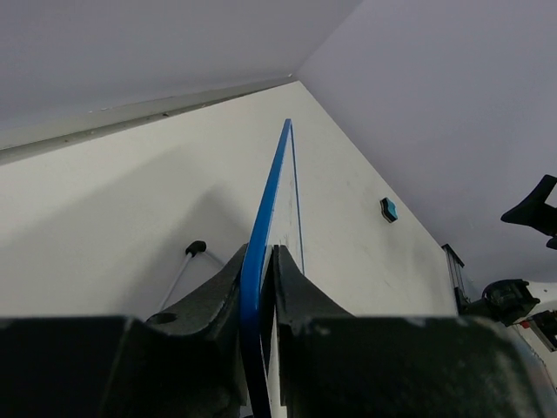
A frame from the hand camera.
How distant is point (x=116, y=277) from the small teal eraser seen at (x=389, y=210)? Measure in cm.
71.5
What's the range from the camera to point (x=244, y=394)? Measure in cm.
10.9
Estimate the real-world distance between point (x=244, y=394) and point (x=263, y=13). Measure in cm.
55.0
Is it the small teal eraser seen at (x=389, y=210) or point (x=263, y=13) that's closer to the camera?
point (x=263, y=13)
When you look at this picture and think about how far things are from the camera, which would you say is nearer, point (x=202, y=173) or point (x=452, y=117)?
point (x=202, y=173)
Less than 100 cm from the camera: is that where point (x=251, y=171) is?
Yes
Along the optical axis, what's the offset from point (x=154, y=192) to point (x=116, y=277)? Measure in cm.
-8.4
